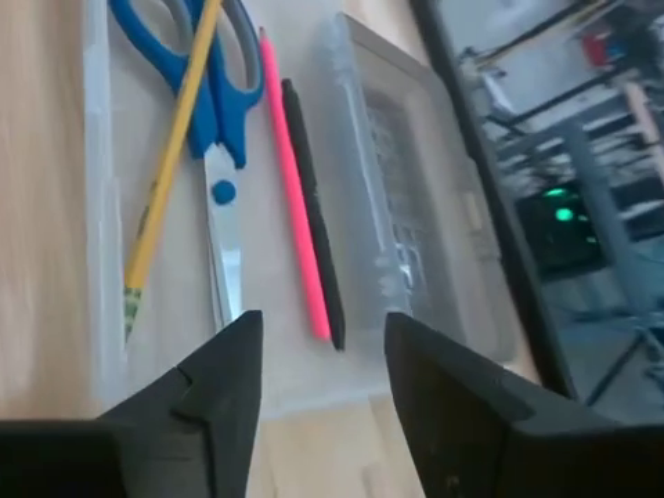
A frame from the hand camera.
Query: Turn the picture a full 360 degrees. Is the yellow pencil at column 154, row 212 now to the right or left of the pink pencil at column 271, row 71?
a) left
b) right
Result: a
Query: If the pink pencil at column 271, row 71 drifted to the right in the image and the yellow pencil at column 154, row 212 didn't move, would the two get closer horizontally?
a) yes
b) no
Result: b
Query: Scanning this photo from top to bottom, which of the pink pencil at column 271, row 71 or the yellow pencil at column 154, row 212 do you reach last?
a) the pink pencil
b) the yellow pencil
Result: b
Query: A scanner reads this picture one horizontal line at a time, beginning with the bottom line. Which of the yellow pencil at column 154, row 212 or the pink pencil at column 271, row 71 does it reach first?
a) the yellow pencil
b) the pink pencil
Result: a
